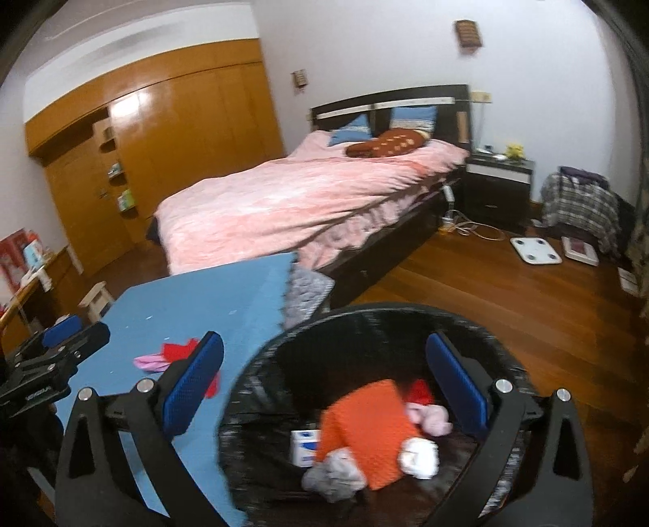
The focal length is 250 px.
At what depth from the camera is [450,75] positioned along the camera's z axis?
4.388 ft

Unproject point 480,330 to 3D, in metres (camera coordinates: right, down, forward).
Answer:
(0.195, 0.082, 0.263)

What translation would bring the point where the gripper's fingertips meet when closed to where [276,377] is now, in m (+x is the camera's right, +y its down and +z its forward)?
(-0.065, 0.110, 0.170)

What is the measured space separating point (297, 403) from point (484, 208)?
1.71m

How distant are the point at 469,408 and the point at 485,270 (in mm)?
1315

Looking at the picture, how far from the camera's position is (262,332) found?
383 millimetres

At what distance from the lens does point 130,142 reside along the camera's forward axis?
6.629 ft

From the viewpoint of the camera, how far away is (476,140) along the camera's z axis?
1502 mm

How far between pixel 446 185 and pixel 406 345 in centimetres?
140.3

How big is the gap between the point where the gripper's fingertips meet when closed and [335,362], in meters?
0.24

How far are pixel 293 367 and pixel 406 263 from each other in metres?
1.11

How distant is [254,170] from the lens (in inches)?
76.31

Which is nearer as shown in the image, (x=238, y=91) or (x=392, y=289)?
(x=392, y=289)

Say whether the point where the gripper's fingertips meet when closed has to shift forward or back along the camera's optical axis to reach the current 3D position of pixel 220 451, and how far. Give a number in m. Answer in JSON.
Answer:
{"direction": "forward", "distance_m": 0.053}

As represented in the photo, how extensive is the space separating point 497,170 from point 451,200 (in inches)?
15.37

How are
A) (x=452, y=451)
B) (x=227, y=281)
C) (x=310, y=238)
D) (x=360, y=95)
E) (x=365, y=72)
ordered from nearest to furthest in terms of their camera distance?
1. (x=452, y=451)
2. (x=227, y=281)
3. (x=310, y=238)
4. (x=365, y=72)
5. (x=360, y=95)

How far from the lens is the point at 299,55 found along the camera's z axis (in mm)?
2264

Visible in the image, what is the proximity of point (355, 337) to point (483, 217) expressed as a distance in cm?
160.9

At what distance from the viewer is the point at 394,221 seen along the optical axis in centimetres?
118.1

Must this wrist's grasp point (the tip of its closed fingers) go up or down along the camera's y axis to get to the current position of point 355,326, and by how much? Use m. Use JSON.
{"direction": "down", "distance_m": 0.050}

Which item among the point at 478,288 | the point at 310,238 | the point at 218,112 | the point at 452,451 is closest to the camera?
the point at 452,451

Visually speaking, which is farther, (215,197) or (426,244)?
(426,244)

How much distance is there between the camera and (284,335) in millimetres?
330

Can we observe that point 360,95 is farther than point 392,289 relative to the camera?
Yes

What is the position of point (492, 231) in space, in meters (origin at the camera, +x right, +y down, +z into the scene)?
(1.132, -0.234, 1.401)

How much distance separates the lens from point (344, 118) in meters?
2.32

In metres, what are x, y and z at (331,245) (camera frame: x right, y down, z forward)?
(0.024, -0.084, 0.983)
